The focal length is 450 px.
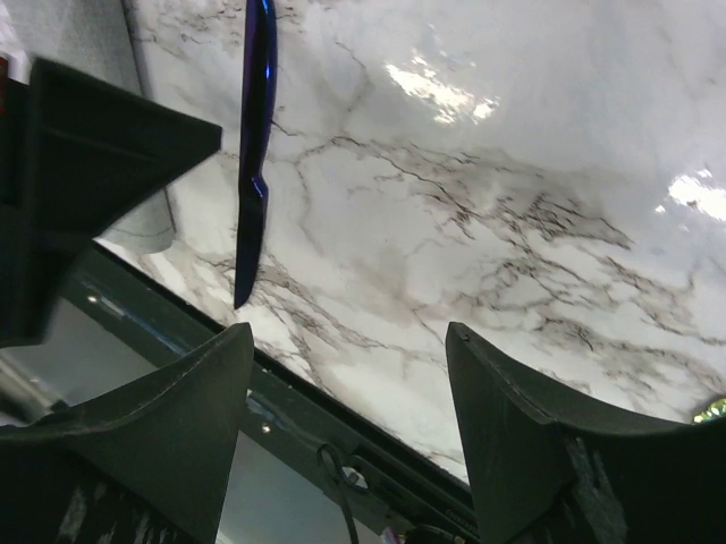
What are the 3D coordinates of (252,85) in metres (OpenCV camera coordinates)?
(-0.056, -0.094, 0.219)

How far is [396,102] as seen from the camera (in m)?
0.188

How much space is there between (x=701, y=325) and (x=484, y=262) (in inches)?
3.41

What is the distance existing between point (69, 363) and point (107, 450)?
2.412ft

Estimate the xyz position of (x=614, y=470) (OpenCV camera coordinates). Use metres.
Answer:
(0.028, 0.022, 0.050)

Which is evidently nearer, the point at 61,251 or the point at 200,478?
the point at 200,478

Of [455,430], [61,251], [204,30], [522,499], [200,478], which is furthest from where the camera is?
[455,430]

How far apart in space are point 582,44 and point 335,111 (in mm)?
105

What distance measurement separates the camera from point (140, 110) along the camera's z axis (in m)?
0.179

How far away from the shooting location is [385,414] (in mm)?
310

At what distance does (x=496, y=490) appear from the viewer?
0.305ft

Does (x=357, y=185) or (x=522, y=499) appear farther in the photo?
(x=357, y=185)

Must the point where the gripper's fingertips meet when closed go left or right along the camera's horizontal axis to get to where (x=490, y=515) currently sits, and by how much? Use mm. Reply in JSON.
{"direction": "right", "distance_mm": 34}

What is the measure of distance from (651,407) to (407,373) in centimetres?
12.8

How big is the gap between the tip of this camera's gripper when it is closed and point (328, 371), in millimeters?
179

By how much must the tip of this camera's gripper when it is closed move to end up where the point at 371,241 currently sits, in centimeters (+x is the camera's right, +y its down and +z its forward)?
(0.9, -3.7, 8.6)

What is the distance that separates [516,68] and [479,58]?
0.014 m

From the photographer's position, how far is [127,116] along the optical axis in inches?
6.87

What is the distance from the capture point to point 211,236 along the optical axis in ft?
1.014

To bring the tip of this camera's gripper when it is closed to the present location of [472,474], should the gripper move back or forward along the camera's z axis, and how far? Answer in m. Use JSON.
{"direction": "back", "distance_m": 0.033}

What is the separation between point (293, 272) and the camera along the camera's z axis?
28.2 centimetres

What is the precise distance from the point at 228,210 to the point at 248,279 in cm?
5.0

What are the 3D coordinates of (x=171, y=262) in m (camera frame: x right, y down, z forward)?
(-0.156, -0.010, 0.355)

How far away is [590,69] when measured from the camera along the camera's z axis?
0.147 metres

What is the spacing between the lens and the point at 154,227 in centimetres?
31.1

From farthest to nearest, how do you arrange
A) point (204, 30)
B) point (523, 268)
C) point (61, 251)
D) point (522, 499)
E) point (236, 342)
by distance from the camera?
point (204, 30) → point (523, 268) → point (61, 251) → point (236, 342) → point (522, 499)

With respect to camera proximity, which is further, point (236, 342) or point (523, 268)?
point (523, 268)
